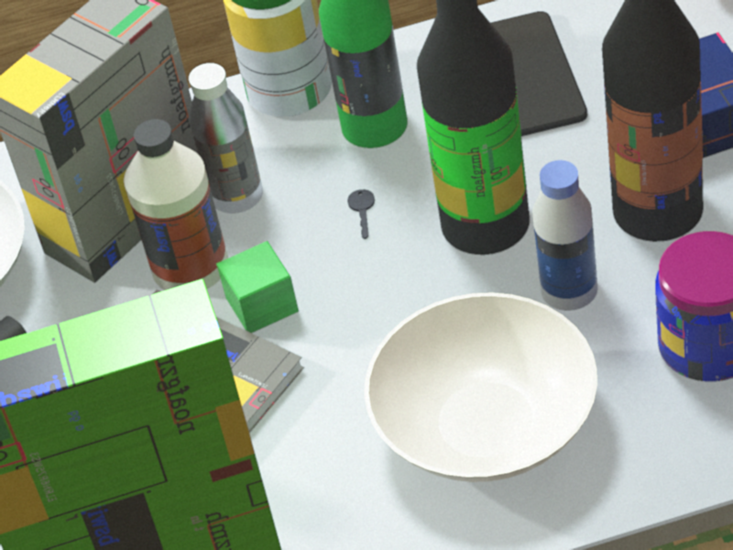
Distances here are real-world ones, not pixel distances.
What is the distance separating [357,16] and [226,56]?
1.476 feet

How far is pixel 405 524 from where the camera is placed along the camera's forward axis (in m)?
1.676

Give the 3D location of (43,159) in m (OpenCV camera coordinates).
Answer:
(-0.260, -0.093, 1.779)

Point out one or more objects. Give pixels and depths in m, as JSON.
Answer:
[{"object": "bottle", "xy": [224, 141], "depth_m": 1.849}, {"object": "box", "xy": [91, 125], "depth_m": 1.786}]

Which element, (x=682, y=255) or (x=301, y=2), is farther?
(x=301, y=2)

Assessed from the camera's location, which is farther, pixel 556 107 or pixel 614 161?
pixel 556 107

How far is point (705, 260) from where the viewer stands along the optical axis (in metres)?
1.685

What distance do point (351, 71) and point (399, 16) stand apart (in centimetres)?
42.7

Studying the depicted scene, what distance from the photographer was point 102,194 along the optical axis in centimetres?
183.6

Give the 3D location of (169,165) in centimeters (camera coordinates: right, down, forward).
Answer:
(-15.7, -8.8, 176.9)

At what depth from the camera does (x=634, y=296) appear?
179.5 cm

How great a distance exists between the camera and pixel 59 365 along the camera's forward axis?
4.632ft

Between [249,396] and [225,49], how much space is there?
597mm

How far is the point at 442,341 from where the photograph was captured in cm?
175.7

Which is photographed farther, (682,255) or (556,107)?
(556,107)

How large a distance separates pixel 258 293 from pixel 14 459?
39.8cm

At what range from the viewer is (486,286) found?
1822 millimetres

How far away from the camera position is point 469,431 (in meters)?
1.721
